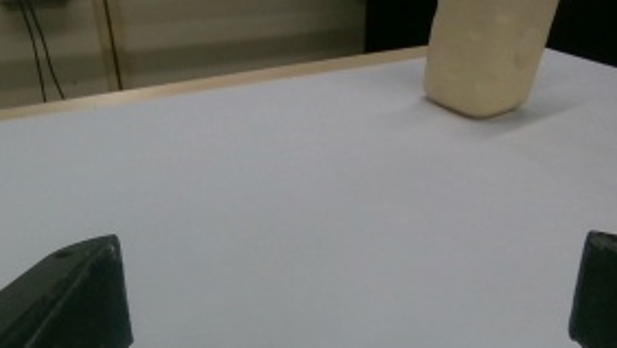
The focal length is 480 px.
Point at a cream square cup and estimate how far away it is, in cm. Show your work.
Position in the image: (491, 29)
Edge pixels: (432, 35), (542, 56)
Size in pixels = sqrt((542 - 432)^2 + (56 - 35)^2) = 112 px
Physical size ≈ 9.8 cm
Depth = focal length * physical size / size in pixels = 480 * 9.8 / 112 = 42.0 cm
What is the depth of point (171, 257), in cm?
25.4
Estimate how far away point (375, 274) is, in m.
0.250
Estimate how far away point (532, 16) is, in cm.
38.7
